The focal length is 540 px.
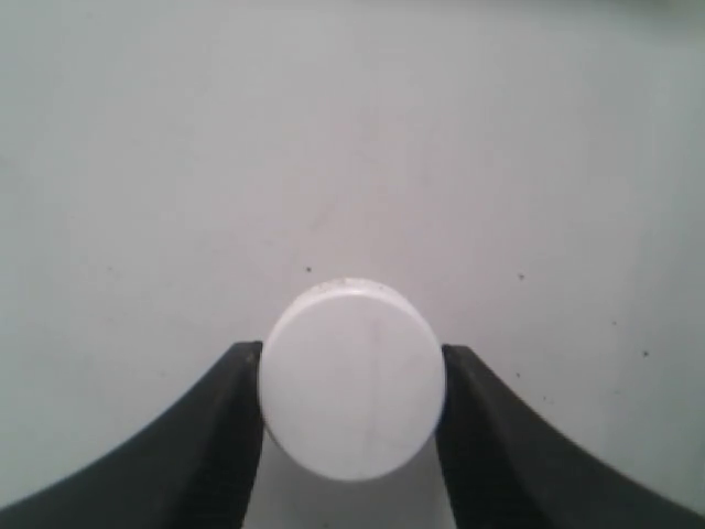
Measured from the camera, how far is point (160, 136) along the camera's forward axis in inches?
5.79

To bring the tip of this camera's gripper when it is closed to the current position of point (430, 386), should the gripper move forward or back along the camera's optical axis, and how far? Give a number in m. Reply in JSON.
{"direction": "back", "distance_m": 0.021}

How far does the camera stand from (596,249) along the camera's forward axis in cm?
13.5

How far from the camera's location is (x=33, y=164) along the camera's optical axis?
0.494 feet

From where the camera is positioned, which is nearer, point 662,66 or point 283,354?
point 283,354

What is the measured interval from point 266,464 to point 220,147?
0.094 m

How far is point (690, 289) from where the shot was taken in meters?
0.133

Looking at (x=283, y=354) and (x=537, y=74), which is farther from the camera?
(x=537, y=74)

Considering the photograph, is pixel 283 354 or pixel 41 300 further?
pixel 41 300

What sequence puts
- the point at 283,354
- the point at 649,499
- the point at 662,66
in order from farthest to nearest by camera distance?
the point at 662,66 > the point at 283,354 > the point at 649,499

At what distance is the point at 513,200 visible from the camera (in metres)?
0.137

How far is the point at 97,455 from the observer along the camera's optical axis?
15.0 centimetres

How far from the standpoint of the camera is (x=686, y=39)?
13.2 cm

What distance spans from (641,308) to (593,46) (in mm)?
65

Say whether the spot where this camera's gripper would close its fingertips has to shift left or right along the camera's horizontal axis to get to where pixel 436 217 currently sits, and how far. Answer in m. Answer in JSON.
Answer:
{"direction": "right", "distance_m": 0.021}

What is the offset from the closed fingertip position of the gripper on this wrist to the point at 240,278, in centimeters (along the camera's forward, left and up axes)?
(2.6, 3.1, 2.2)

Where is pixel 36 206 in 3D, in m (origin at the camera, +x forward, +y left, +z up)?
(0.151, 0.086, 0.009)

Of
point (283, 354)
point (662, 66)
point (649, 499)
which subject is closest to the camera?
point (649, 499)

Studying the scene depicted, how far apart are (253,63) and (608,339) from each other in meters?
0.115

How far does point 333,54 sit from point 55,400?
120 millimetres

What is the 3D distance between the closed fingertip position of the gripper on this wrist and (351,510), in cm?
3.4

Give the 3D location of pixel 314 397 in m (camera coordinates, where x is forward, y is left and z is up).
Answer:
(0.094, 0.006, -0.027)

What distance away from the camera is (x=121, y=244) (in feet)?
0.487

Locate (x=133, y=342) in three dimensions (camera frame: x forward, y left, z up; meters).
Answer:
(0.148, 0.059, -0.028)

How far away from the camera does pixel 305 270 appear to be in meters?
0.143

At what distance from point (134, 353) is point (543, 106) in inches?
4.92

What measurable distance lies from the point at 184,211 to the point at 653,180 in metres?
0.119
